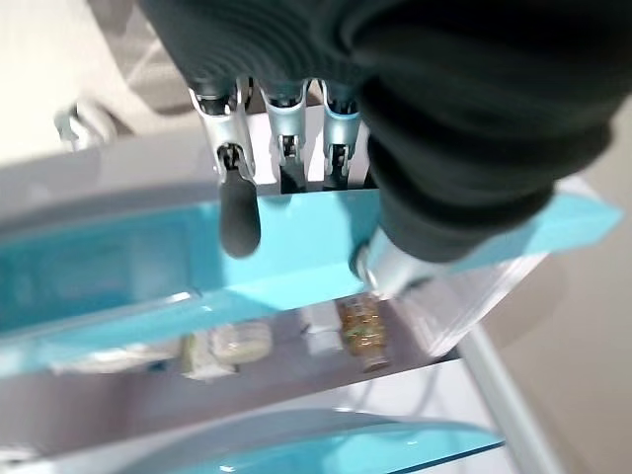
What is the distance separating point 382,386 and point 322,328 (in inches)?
3.06

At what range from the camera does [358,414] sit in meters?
0.24

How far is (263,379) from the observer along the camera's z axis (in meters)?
0.28

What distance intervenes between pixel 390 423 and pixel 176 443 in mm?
167

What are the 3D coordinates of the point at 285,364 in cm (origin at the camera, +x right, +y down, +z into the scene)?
(-2.3, 9.7, 28.6)

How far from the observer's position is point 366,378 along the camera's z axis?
0.26 metres

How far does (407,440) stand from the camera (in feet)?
0.74

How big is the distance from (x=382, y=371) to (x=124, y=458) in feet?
0.71

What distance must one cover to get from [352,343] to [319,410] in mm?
71

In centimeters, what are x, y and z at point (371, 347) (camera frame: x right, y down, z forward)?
(5.8, 7.9, 28.2)

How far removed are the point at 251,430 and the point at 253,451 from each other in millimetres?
15

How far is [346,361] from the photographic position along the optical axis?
28.0cm

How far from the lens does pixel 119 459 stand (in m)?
0.23

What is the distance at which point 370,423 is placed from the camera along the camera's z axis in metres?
0.23

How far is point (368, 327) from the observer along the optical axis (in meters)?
0.29

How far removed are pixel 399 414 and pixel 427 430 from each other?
0.85 inches

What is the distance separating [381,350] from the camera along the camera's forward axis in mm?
280

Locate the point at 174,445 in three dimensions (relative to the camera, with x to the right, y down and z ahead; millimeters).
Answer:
(-106, 142, 237)
